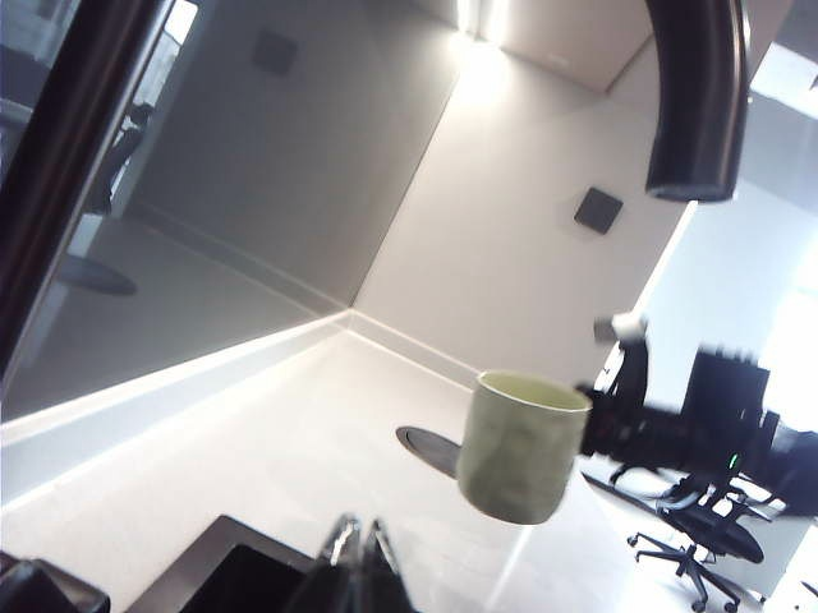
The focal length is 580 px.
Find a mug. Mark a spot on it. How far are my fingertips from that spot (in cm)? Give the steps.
Where the fingertips would meet: pixel (363, 540), depth ≈ 9.5 cm
Mug: pixel (518, 446), depth ≈ 40.7 cm
Ahead = object depth - fingertip depth = 40.7 - 9.5 = 31.2 cm
Right of the fingertips ≈ 7.8 cm
Down from the fingertips ≈ 5.9 cm
Total distance = sqrt(ahead^2 + right^2 + down^2) = sqrt(31.2^2 + 7.8^2 + 5.9^2) = 32.7 cm
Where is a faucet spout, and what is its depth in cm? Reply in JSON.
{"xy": [697, 114], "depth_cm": 15.5}
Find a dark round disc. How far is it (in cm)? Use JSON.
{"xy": [428, 446], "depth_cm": 84.8}
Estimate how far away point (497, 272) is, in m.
1.342
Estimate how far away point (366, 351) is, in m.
1.288
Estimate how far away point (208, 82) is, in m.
0.439
